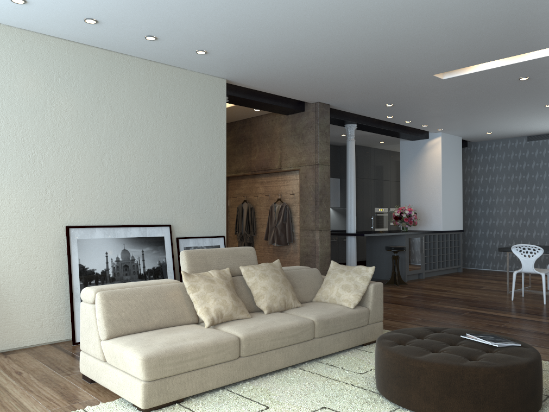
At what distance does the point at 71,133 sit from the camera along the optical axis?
15.8 feet

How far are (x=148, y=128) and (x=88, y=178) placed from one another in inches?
35.5

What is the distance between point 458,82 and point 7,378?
5.97 metres

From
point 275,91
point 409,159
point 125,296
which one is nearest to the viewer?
point 125,296

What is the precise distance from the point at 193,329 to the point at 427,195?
7.85 metres

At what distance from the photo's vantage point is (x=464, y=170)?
1157cm

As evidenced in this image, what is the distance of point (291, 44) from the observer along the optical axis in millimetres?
4961

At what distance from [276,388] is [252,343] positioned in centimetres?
35

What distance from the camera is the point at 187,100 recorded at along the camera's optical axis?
5775mm

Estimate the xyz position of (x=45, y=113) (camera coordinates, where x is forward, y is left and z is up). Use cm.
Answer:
(466, 221, 90)

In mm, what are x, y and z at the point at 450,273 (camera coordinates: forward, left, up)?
(10482, -3838, -1464)

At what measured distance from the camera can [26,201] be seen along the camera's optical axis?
4523 millimetres

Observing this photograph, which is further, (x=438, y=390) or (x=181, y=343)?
(x=181, y=343)

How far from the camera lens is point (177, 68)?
5684 millimetres

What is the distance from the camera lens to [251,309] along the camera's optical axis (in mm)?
4188

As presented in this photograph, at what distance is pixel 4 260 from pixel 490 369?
4.07m

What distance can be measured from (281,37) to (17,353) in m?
3.85

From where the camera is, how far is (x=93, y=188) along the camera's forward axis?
4.96m

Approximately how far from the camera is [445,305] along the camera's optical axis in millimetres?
6628

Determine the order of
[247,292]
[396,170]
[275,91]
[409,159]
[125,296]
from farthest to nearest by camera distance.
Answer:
1. [396,170]
2. [409,159]
3. [275,91]
4. [247,292]
5. [125,296]

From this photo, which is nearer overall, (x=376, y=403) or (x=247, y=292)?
(x=376, y=403)

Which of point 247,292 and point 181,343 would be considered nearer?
point 181,343

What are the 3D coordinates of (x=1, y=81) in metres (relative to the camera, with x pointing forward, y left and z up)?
(4.40, 2.49, 1.14)
